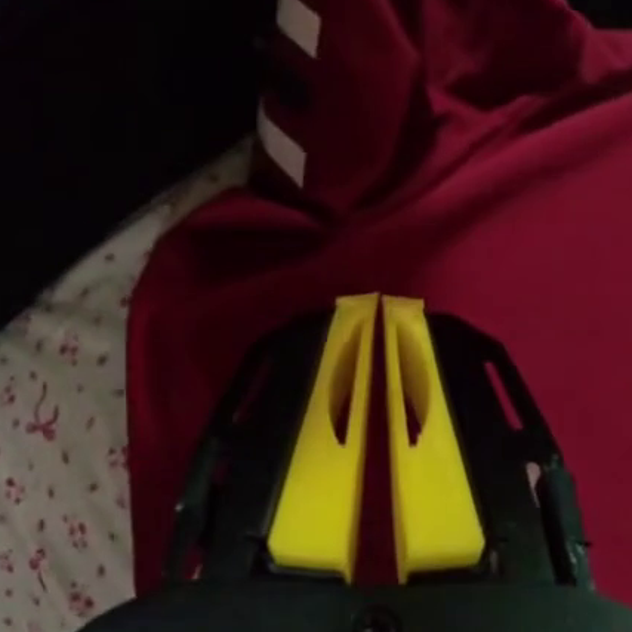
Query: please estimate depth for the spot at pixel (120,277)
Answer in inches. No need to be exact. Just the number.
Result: 7
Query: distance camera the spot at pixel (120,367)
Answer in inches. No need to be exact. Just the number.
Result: 7
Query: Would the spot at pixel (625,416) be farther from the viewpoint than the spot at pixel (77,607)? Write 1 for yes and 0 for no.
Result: 0
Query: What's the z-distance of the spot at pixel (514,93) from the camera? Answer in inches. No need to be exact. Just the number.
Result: 6
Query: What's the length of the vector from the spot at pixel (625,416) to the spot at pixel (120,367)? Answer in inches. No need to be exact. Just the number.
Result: 8
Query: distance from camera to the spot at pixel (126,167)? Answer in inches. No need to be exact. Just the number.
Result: 7
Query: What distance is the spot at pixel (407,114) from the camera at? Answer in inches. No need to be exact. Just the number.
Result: 6
